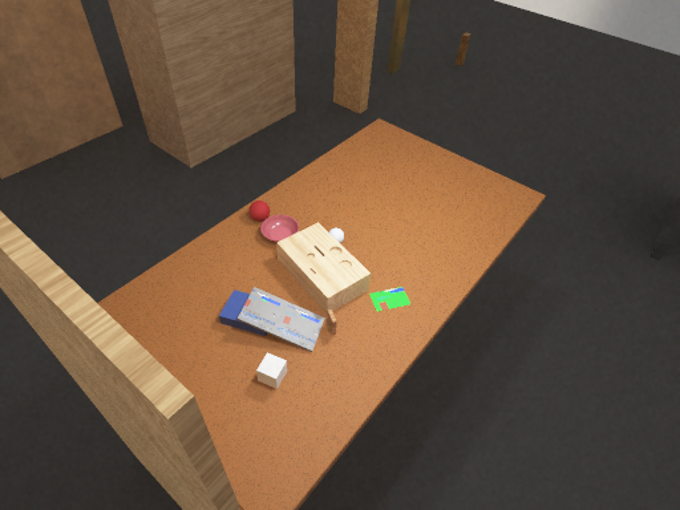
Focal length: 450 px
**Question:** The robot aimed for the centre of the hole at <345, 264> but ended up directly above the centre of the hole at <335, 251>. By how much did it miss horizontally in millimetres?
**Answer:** around 49 millimetres

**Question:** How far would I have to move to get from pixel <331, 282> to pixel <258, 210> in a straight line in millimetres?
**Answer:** around 316 millimetres

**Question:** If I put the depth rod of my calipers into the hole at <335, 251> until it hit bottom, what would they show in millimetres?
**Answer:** around 10 millimetres

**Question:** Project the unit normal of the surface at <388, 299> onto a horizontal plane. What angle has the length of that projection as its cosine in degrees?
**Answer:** around 90 deg

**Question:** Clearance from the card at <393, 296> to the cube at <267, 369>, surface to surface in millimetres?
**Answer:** around 252 millimetres

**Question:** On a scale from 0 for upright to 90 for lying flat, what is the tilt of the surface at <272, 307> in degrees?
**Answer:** around 75 deg

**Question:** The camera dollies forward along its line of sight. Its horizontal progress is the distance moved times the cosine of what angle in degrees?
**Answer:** around 47 deg

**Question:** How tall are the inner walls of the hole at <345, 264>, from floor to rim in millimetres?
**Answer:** around 6 millimetres

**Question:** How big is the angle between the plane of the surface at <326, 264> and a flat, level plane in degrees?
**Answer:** around 0 deg

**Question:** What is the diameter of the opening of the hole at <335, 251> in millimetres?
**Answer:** around 31 millimetres

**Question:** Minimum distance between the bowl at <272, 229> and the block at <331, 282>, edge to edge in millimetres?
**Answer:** around 22 millimetres

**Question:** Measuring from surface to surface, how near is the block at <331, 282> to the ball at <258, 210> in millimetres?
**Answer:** around 128 millimetres

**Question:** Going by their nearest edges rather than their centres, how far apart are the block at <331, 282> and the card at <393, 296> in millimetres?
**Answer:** around 11 millimetres

